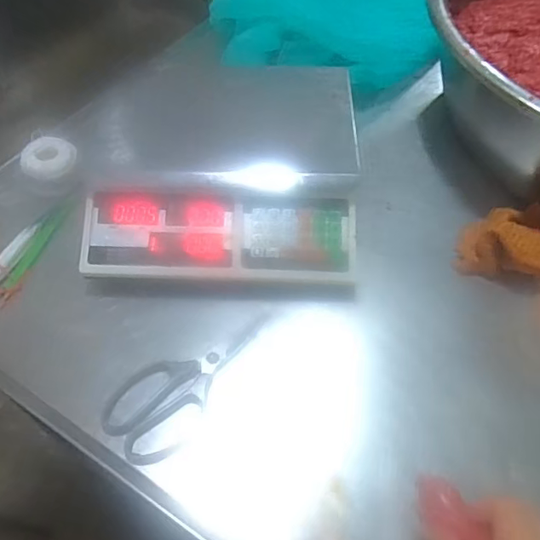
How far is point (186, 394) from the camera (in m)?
0.52
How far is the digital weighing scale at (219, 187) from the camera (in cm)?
63.3
